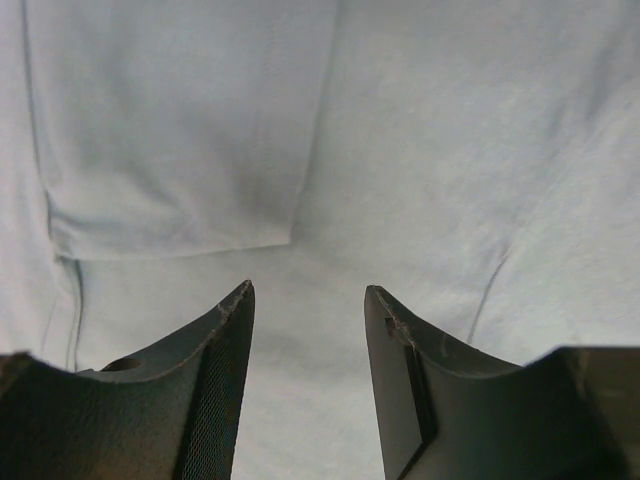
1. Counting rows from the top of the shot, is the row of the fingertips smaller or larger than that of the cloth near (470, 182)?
Larger
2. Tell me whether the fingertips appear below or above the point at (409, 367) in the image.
Above
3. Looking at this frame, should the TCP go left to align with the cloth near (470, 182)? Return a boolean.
False
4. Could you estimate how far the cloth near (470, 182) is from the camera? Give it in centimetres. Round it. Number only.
18
